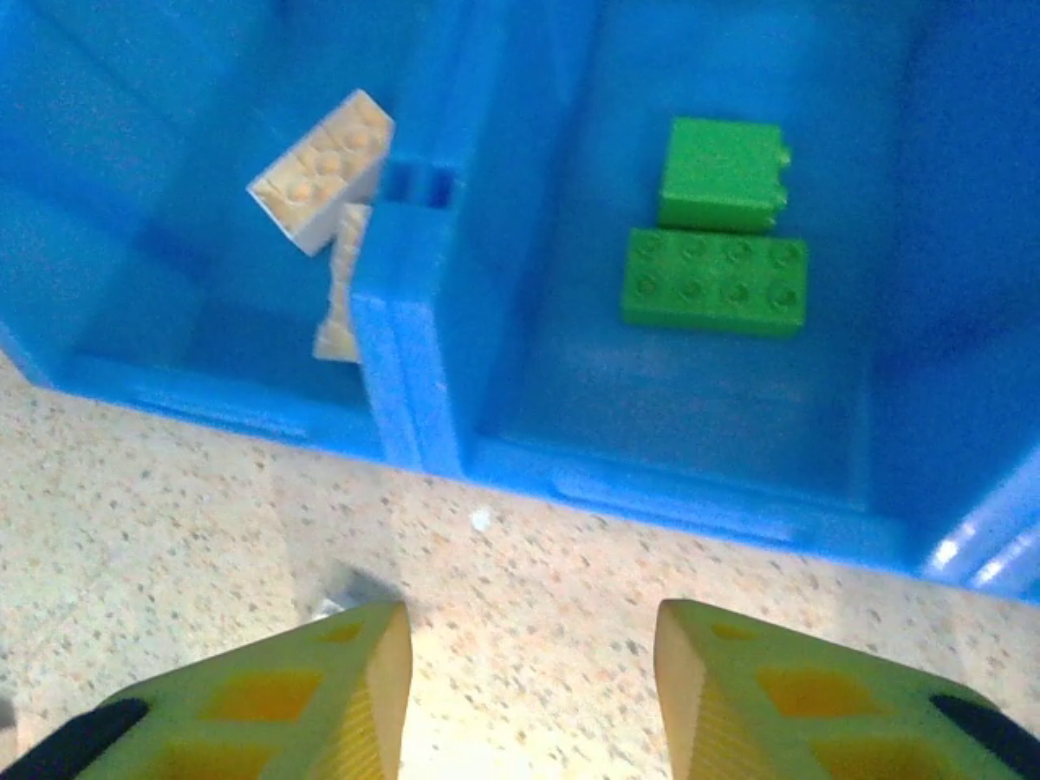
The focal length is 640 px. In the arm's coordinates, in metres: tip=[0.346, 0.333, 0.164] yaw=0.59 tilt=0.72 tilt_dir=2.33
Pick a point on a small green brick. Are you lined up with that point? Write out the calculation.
Small green brick: pixel (688, 280)
Spot straight below the gripper: (589, 585)
Offset right in the image: about 0.041 m
Offset up in the image: about 0.106 m
Image right, in the arm's axes = (cos(yaw), sin(yaw)) = (cos(0.59), sin(0.59)) = (0.831, 0.556)
Image up, in the arm's axes = (-sin(yaw), cos(yaw)) = (-0.556, 0.831)
Move = offset right * image right + offset up * image up = 0.041 * (0.831, 0.556) + 0.106 * (-0.556, 0.831) = (-0.025, 0.111) m
Target = tip + move = (0.346, 0.333) + (-0.025, 0.111) = (0.321, 0.444) m
Distance to move = sqrt((-0.025)^2 + 0.111^2) = 0.114 m
Lined up (within 0.02 m)? 0.114 >= 0.02, so no
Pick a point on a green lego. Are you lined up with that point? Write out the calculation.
Green lego: pixel (723, 166)
Spot straight below the gripper: (589, 585)
Offset right in the image: about 0.055 m
Offset up in the image: about 0.143 m
Image right, in the arm's axes = (cos(yaw), sin(yaw)) = (cos(0.59), sin(0.59)) = (0.831, 0.556)
Image up, in the arm's axes = (-sin(yaw), cos(yaw)) = (-0.556, 0.831)
Move = offset right * image right + offset up * image up = 0.055 * (0.831, 0.556) + 0.143 * (-0.556, 0.831) = (-0.034, 0.149) m
Target = tip + move = (0.346, 0.333) + (-0.034, 0.149) = (0.312, 0.482) m
Distance to move = sqrt((-0.034)^2 + 0.149^2) = 0.153 m
Lined up (within 0.02 m)? 0.153 >= 0.02, so no
